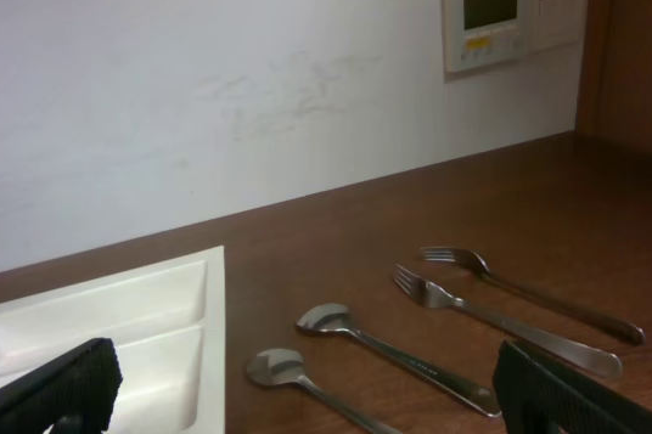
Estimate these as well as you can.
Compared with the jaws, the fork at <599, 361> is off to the right.
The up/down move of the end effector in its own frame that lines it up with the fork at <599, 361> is 13.8 cm down.
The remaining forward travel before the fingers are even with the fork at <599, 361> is 13.7 cm.
